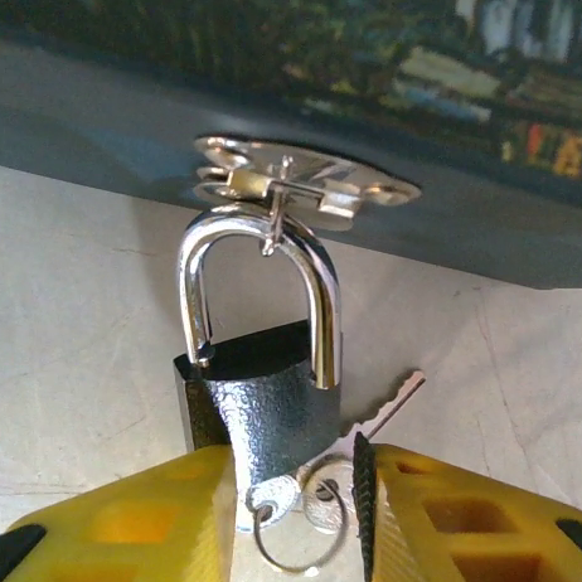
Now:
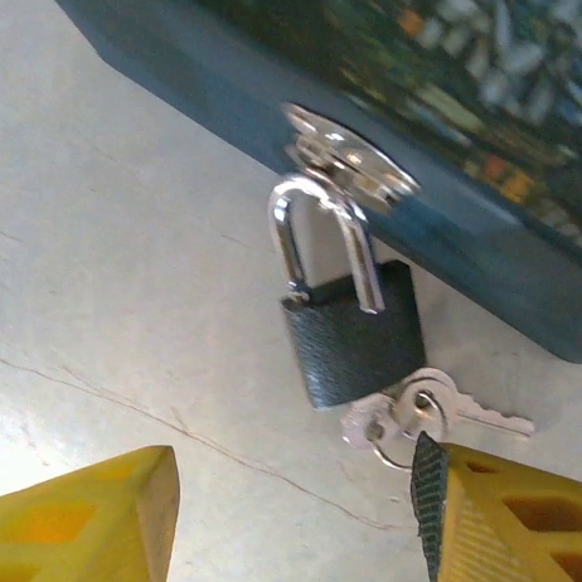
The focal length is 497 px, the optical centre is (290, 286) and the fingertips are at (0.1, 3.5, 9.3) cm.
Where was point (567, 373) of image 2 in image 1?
[536, 297]
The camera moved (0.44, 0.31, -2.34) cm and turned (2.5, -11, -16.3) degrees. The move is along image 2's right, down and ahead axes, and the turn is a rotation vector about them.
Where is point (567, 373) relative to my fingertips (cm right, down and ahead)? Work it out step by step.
Match in image 1: (536, 297)
Lens distortion: small
Without the rotation = (536, 297) rotated by (-2.5, 11, 16.3) degrees = (651, 414)
Shift in x = 651 - 567 = 84 px
Pixels from centre = 651 - 290 = 361 px
Depth = (focal length * move right - pixels from centre * move ahead) / shift = (497 * 0.44 - 361 * (-2.34)) / 84 = (218.68 - (-844.74)) / 84 = 1063.42 / 84 = 12.7 cm
Right of the camera = (x - centre x) * depth / focal length = (567 - 290) * 12.7 / 497 = 7.1 cm
Down from the camera = (y - centre y) * depth / focal length = (373 - 286) * 12.7 / 497 = 2.2 cm
Offset = (right, down, depth) - fingertips = (7.1, 2.2, 12.7) - (0.1, 3.5, 9.3) = (7.0, -1.3, 3.4) cm
Between the fingers? no
